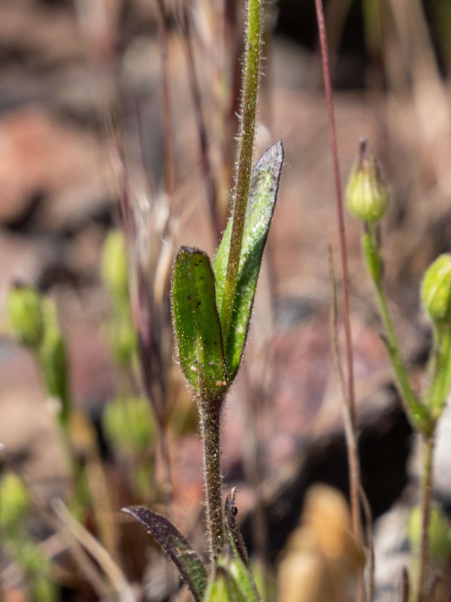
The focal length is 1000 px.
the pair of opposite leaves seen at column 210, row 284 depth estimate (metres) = 0.071
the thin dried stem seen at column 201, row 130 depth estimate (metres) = 0.102
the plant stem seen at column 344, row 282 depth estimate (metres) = 0.086
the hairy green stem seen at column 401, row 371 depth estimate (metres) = 0.086
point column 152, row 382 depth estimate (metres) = 0.102
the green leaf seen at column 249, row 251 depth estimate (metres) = 0.074
